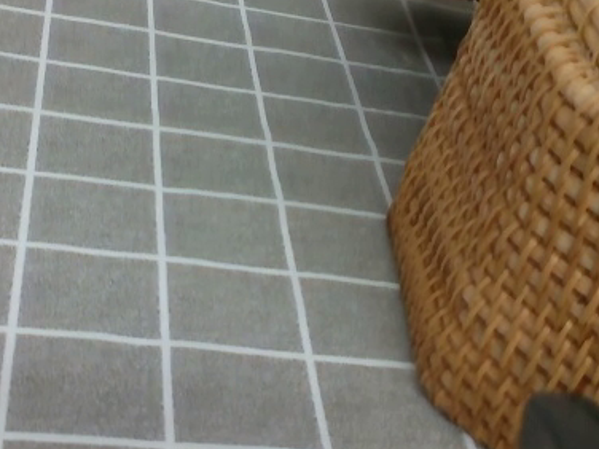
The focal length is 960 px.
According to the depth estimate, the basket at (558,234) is 34 centimeters from the camera.
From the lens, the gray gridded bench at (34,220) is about 40 centimeters away.
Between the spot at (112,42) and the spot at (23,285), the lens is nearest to the spot at (23,285).
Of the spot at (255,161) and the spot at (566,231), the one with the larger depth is the spot at (255,161).
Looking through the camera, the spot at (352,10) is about 65 centimeters away.
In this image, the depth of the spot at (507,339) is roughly 36 centimeters.
